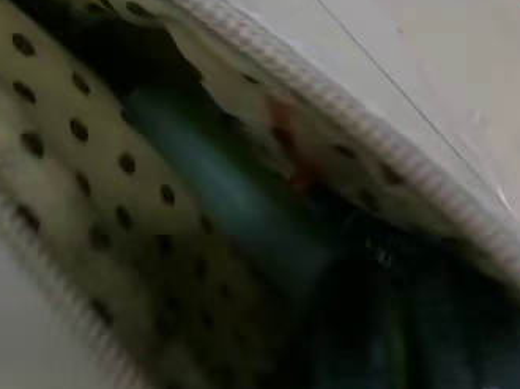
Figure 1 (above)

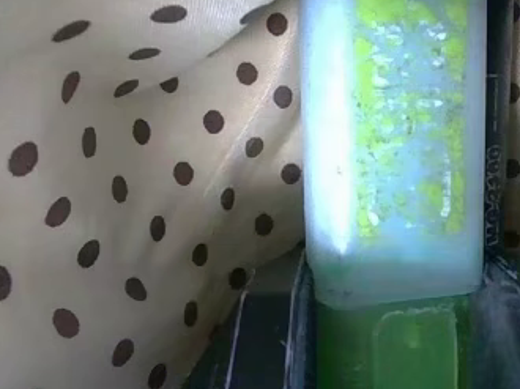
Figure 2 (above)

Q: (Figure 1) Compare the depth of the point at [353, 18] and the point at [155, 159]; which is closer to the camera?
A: the point at [155, 159]
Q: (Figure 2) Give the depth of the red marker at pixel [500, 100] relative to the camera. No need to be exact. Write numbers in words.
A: eight centimetres
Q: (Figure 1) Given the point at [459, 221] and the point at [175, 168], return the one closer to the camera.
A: the point at [459, 221]
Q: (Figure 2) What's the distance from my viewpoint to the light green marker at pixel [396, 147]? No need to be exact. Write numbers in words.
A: eight centimetres
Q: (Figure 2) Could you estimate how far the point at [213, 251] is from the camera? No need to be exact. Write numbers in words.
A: ten centimetres
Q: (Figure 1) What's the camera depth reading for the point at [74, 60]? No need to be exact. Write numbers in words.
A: eleven centimetres
